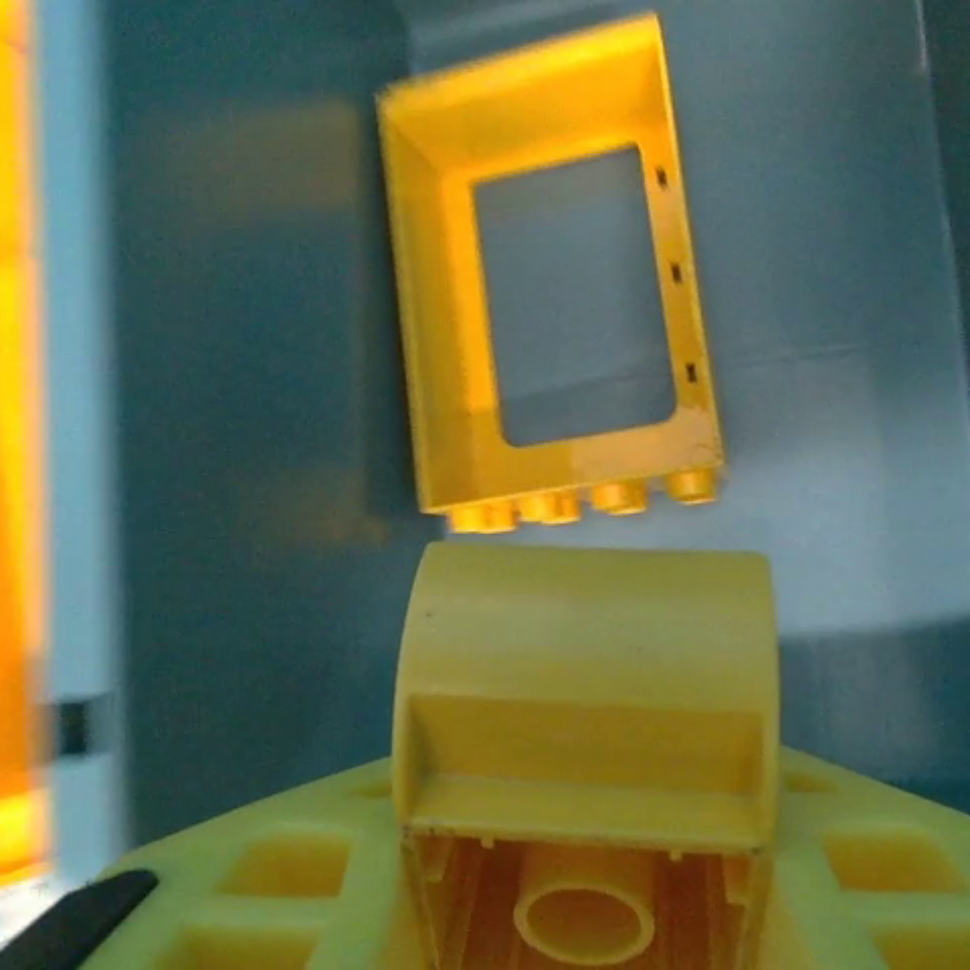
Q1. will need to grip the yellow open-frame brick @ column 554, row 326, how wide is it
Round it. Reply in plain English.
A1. Just about 7 centimeters.

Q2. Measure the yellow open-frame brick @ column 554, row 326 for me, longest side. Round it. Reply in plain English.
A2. It's about 10 centimeters long.

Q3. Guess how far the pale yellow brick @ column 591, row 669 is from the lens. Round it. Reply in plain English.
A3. It's 7 centimeters away.

